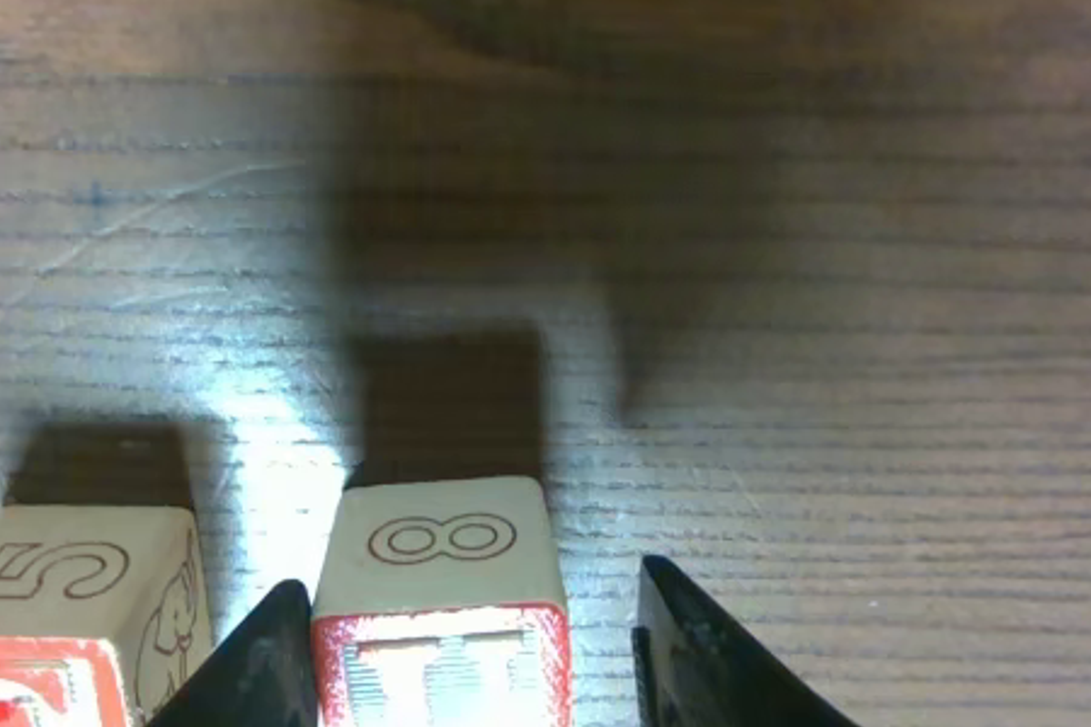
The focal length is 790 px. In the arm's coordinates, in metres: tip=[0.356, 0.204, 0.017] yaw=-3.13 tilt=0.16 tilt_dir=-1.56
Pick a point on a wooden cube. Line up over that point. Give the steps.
Wooden cube: pixel (442, 607)
Where the gripper would land: (451, 638)
Gap right in the image ≈ -0.002 m
Gap up in the image ≈ 0.006 m
Image right, in the arm's axes = (cos(yaw), sin(yaw)) = (cos(-3.13), sin(-3.13)) = (-1.000, -0.012)
Image up, in the arm's axes = (-sin(yaw), cos(yaw)) = (0.012, -1.000)
Move = gap right * image right + gap up * image up = -0.002 * (-1.000, -0.012) + 0.006 * (0.012, -1.000) = (0.002, -0.006) m
Goal = tip + move = (0.356, 0.204) + (0.002, -0.006) = (0.358, 0.198) m
Distance to move = sqrt(0.002^2 + (-0.006)^2) = 0.006 m
Lined up already (within 0.02 m)? 0.006 < 0.02, so yes
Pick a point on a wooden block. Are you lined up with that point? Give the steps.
Wooden block: pixel (42, 643)
Where the gripper would land: (451, 638)
Gap right in the image ≈ -0.048 m
Gap up in the image ≈ 0.002 m
Image right, in the arm's axes = (cos(yaw), sin(yaw)) = (cos(-3.13), sin(-3.13)) = (-1.000, -0.012)
Image up, in the arm's axes = (-sin(yaw), cos(yaw)) = (0.012, -1.000)
Move = gap right * image right + gap up * image up = -0.048 * (-1.000, -0.012) + 0.002 * (0.012, -1.000) = (0.048, -0.001) m
Goal = tip + move = (0.356, 0.204) + (0.048, -0.001) = (0.404, 0.203) m
Distance to move = sqrt(0.048^2 + (-0.001)^2) = 0.048 m
Lined up (within 0.02 m)? 0.048 >= 0.02, so no
